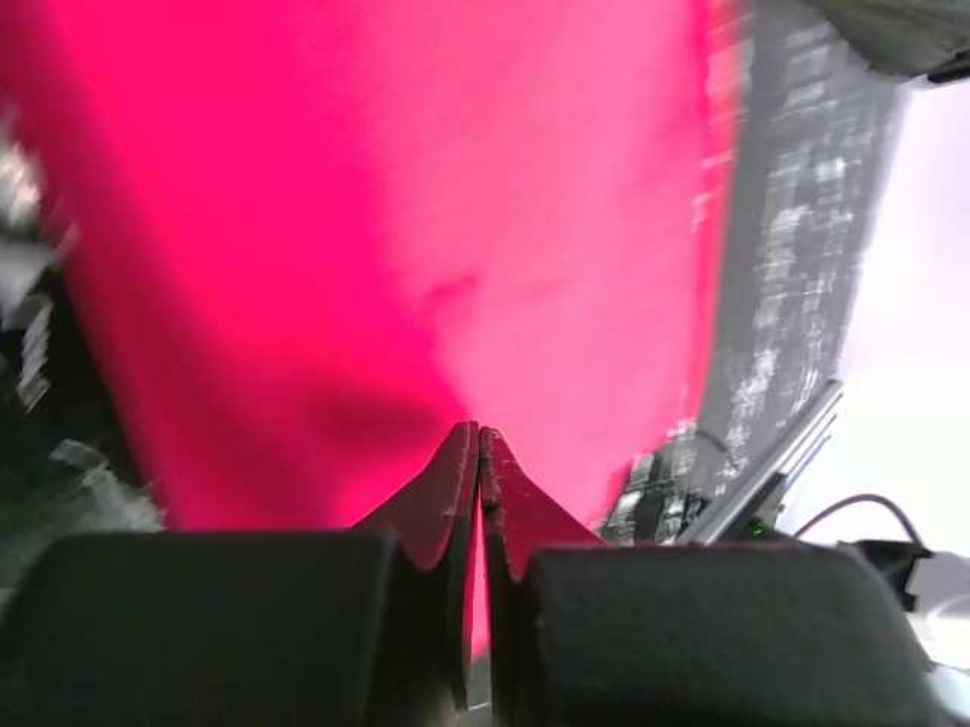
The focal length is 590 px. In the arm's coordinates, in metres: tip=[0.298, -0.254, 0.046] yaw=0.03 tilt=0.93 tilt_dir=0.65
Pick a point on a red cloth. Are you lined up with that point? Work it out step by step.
Red cloth: at (375, 223)
Going straight down, the gripper lands at: (422, 418)
Error right in the picture ≈ -0.011 m
Error up in the picture ≈ 0.054 m
Picture right, in the arm's axes = (cos(yaw), sin(yaw)) = (cos(0.03), sin(0.03)) = (1.000, 0.030)
Picture up, in the arm's axes = (-sin(yaw), cos(yaw)) = (-0.030, 1.000)
Move = error right × picture right + error up × picture up = -0.011 × (1.000, 0.030) + 0.054 × (-0.030, 1.000) = (-0.013, 0.054) m
New position = tip + move = (0.298, -0.254) + (-0.013, 0.054) = (0.285, -0.200) m
Length of the move = √((-0.013)² + 0.054²) = 0.056 m
Lined up (within 0.02 m)? 0.056 ≥ 0.02, so no
